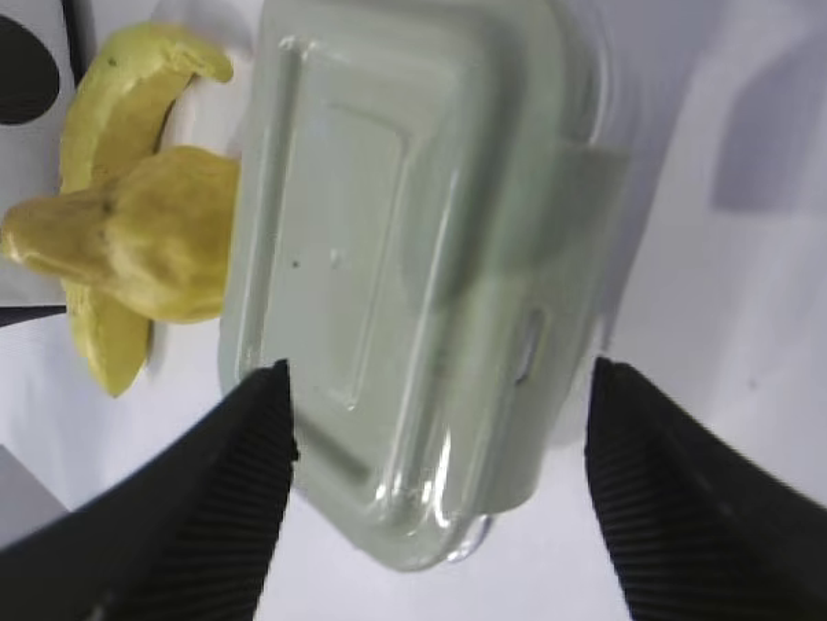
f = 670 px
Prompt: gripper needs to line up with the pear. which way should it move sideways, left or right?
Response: left

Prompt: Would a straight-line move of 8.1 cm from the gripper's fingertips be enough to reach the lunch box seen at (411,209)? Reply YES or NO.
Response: YES

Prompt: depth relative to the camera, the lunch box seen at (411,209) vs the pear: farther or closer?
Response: closer

